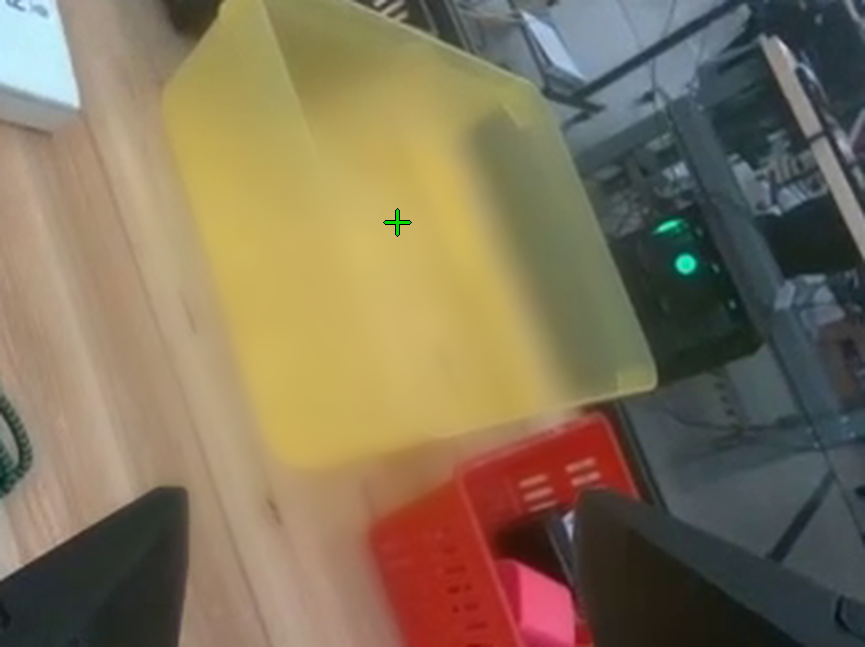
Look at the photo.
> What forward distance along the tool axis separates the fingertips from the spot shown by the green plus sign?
around 36.4 cm
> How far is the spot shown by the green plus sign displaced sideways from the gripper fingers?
right by 3.8 cm
